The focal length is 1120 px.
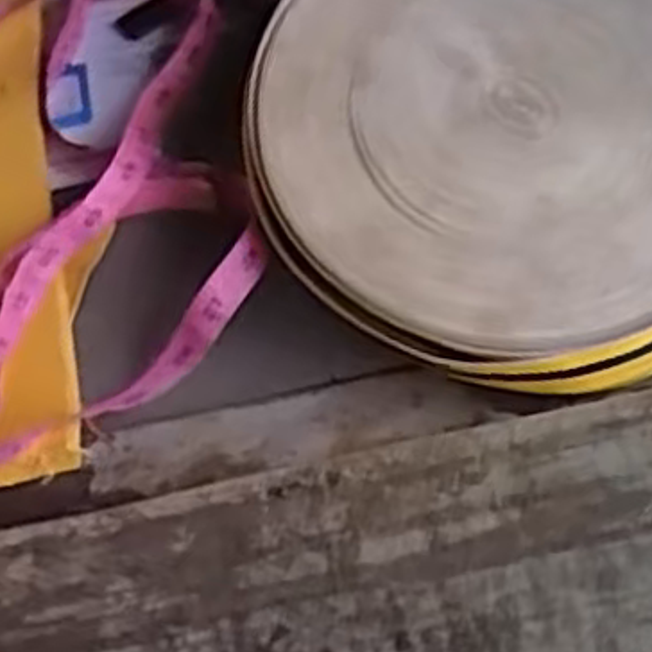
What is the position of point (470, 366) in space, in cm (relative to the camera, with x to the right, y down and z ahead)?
(5.5, 1.5, 42.5)

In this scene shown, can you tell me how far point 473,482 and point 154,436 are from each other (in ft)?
0.433

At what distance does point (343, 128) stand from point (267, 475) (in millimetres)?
142

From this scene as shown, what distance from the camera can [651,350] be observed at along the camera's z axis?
1.374 feet

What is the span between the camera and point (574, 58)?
0.470 metres

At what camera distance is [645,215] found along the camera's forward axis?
1.426 feet

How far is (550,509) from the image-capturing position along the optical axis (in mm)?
402

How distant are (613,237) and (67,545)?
0.236 m

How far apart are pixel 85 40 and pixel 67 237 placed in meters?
0.130

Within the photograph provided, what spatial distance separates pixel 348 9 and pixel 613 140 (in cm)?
12.3

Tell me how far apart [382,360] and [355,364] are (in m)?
0.011

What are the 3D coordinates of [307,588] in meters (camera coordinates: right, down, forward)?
(-0.006, 0.093, 0.400)

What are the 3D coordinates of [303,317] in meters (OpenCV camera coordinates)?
(-0.008, -0.003, 0.468)

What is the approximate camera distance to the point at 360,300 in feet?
1.437

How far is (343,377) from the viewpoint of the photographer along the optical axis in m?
0.466

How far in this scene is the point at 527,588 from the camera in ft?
1.264

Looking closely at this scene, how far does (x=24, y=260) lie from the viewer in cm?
48.8

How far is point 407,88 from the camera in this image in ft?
1.516
